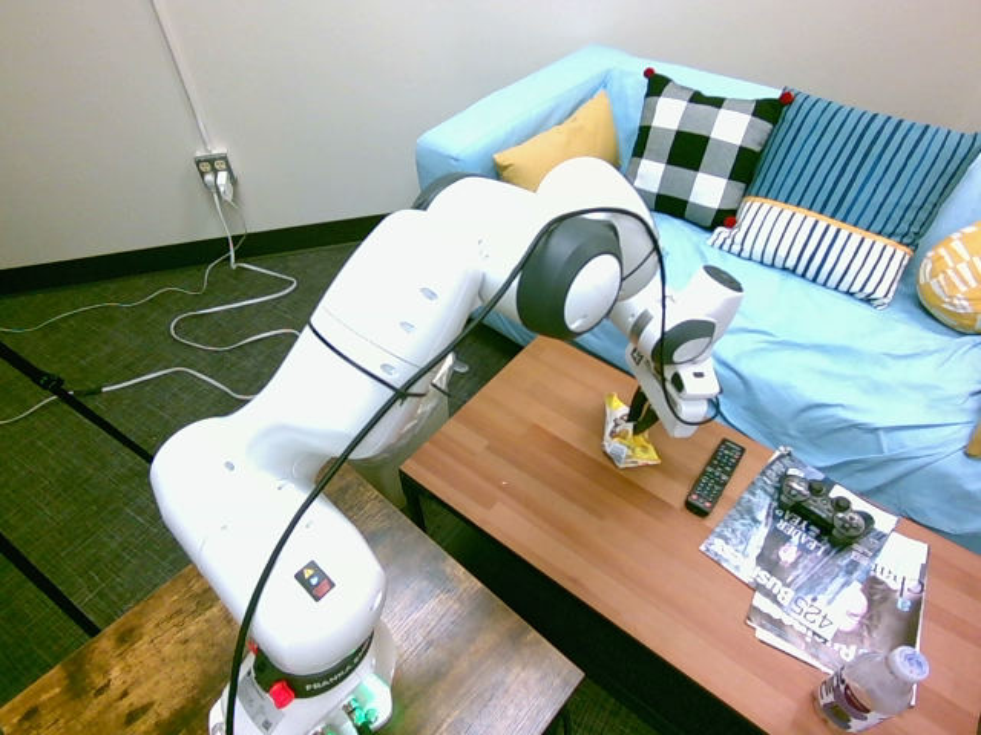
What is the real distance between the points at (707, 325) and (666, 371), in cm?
12.5
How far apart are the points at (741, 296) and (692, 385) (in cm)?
14.7
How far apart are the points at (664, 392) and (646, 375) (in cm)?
5.9
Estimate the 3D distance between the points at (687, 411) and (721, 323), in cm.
14.2
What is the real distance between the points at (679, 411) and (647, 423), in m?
0.113
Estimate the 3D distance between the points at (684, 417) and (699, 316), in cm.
17.5
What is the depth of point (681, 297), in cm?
83.3
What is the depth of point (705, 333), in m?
0.826
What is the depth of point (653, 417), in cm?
101.2
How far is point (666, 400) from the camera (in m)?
0.967
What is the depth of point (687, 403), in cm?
91.6
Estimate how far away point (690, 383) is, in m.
0.906
